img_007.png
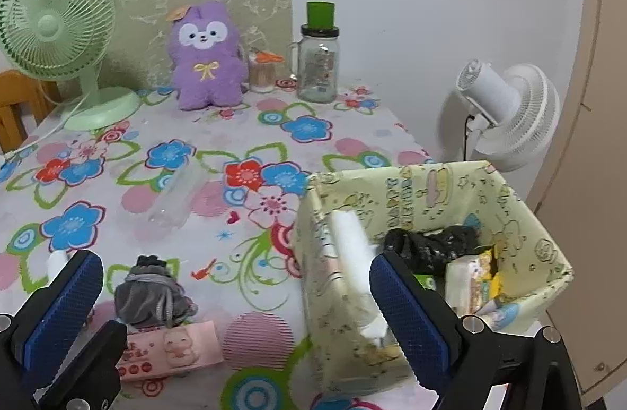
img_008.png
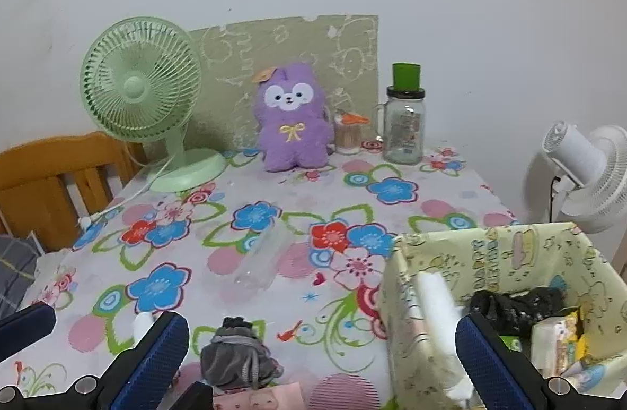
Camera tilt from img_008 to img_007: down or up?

down

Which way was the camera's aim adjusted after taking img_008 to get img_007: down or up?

down

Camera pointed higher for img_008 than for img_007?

yes

